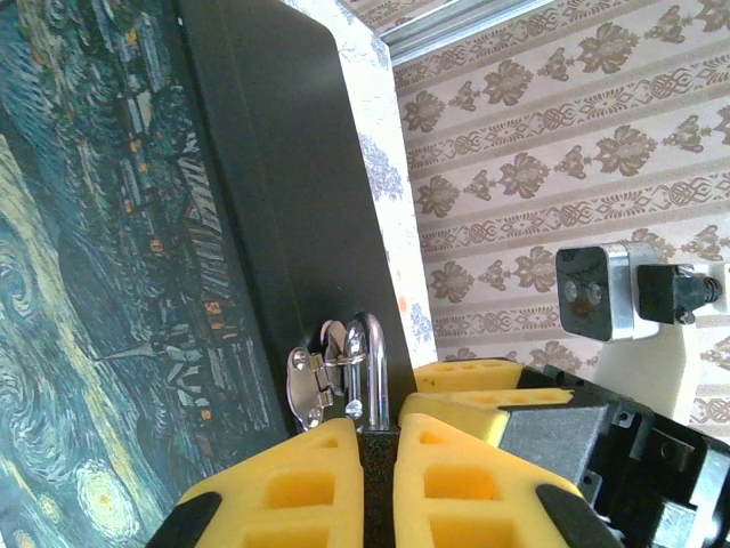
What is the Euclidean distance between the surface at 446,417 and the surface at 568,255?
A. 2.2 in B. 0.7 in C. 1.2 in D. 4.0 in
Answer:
D
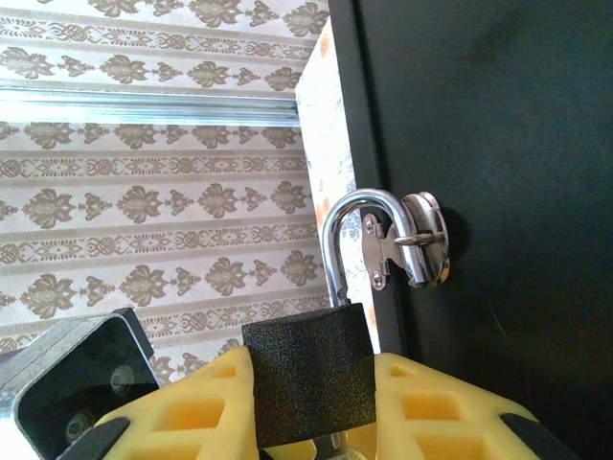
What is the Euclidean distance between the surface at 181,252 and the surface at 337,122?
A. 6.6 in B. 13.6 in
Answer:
B
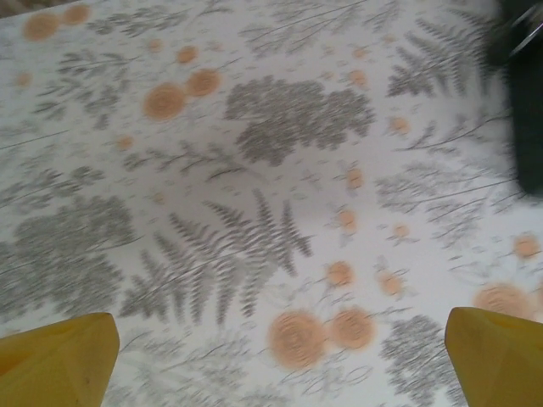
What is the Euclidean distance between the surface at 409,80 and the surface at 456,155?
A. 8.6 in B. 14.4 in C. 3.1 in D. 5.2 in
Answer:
C
